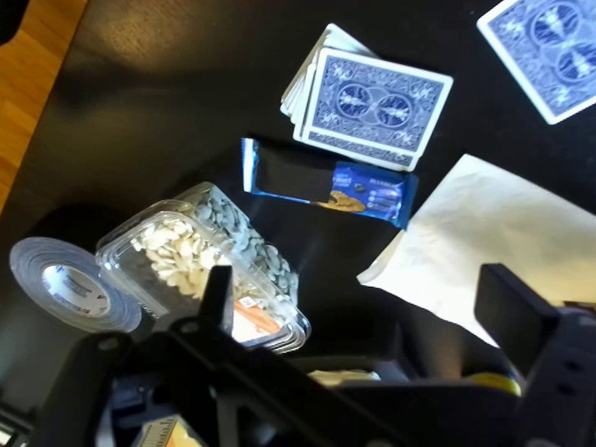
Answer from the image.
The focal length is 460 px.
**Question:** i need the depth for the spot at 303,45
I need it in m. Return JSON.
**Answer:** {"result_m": 0.314}

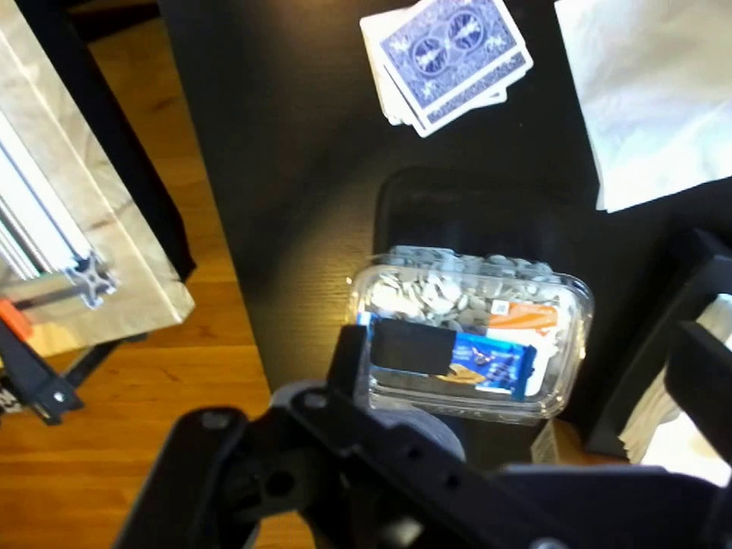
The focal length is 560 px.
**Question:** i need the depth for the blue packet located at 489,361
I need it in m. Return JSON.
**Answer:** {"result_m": 0.436}

